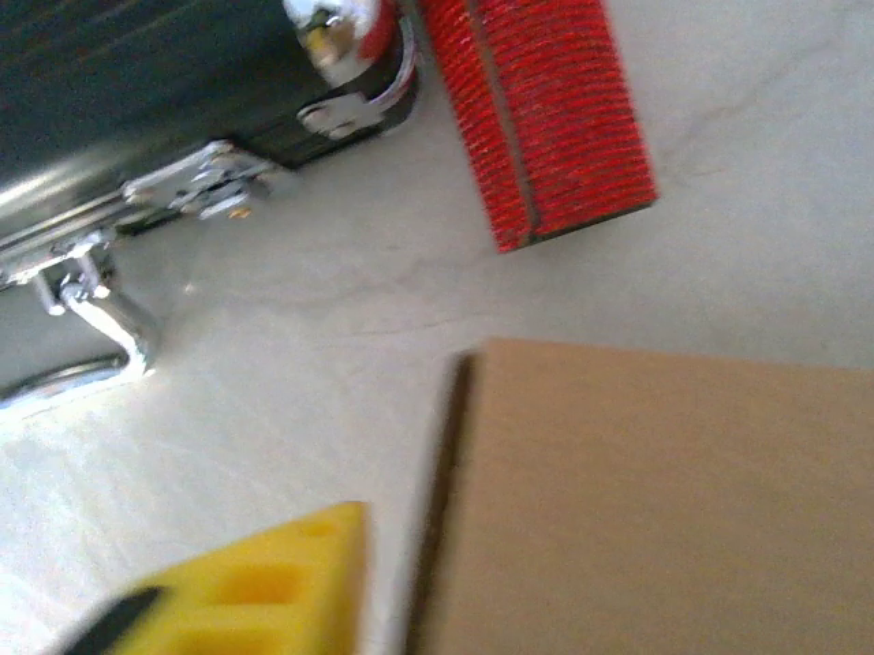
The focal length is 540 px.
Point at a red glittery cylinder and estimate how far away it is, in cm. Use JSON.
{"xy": [533, 71], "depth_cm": 10.8}
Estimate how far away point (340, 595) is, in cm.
7.6
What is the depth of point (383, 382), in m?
0.16
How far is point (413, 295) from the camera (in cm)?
15.6
